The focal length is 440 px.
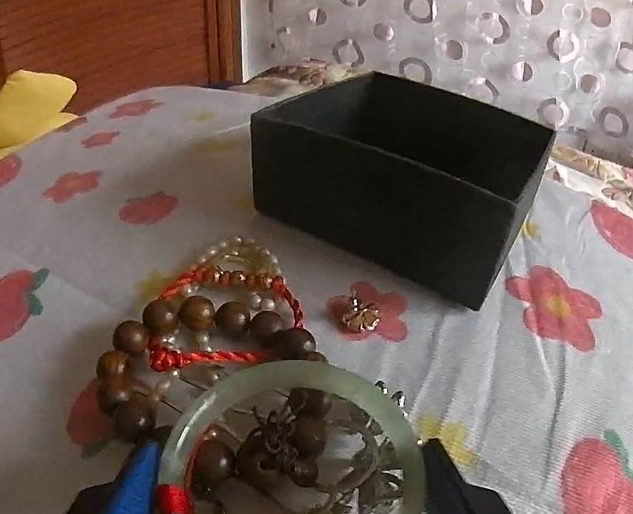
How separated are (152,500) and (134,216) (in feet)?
0.586

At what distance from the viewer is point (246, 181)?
10.48 inches

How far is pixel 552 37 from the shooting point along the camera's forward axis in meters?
1.520

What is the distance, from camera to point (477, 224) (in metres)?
0.162

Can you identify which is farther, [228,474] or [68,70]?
[68,70]

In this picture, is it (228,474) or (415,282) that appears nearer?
(228,474)

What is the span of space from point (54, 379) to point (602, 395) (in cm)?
22.8

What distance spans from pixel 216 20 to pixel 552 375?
134.1cm

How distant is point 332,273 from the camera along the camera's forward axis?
0.661 feet

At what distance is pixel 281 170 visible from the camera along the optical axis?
0.207m

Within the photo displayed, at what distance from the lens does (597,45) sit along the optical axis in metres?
1.438

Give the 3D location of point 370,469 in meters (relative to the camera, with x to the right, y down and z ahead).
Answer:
(0.016, 0.059, 0.112)

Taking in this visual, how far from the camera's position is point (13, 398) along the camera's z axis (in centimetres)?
13.7

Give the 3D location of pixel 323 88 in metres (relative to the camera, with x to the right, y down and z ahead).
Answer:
(0.005, -0.099, 0.243)

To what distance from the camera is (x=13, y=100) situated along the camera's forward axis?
50.8cm

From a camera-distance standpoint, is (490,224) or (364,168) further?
(364,168)

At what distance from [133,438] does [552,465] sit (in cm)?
14.3

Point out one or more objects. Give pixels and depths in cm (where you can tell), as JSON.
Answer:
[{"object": "wooden beads", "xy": [197, 314], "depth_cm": 15.6}, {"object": "dark metal brooch", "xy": [292, 450], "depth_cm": 11.3}, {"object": "small gold charm", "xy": [358, 311], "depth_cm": 17.7}, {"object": "jade bangle", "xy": [292, 486]}]
